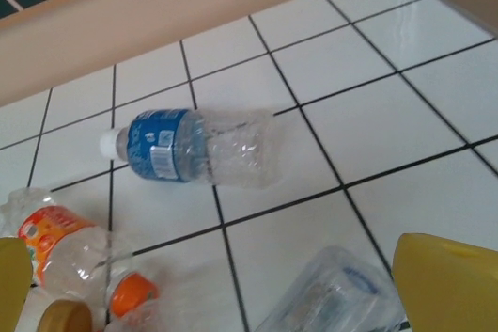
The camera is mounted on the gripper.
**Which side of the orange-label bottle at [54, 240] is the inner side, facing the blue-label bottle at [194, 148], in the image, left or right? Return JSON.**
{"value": "right"}

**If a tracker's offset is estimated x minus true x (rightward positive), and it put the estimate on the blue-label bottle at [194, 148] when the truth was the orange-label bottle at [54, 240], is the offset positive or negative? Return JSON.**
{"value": "positive"}

